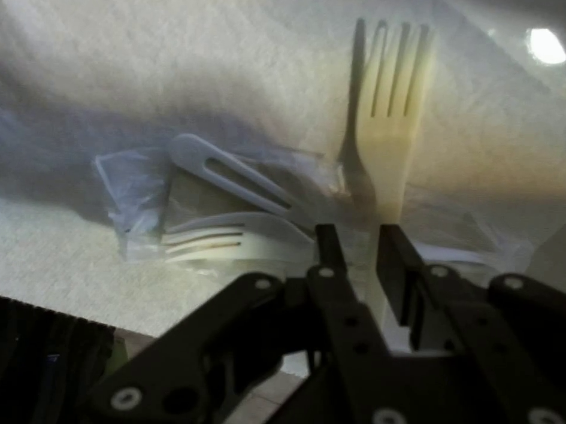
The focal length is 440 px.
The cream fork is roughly 2.1 cm across.
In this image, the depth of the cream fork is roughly 14.4 cm.
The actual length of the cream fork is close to 5.2 cm.
